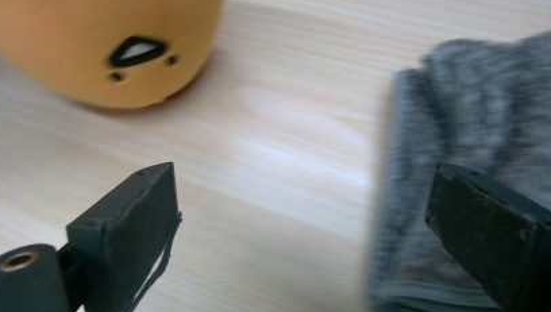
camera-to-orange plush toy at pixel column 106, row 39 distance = 13.3 centimeters
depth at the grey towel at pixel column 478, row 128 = 14.4 centimeters
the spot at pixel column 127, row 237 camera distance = 6.3 centimeters
